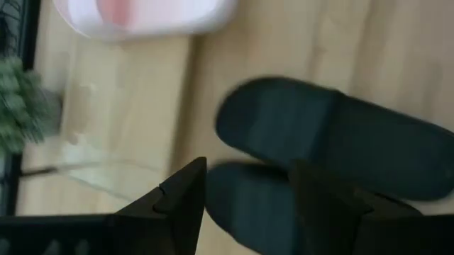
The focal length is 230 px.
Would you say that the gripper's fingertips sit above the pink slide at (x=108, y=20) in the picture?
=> No.
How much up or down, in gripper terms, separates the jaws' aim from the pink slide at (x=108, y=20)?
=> Up: 8.5 cm.
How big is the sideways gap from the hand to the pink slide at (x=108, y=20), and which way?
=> Left: 15.1 cm.
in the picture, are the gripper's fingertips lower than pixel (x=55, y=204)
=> No.
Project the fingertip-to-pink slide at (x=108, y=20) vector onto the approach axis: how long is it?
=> 19.6 cm.
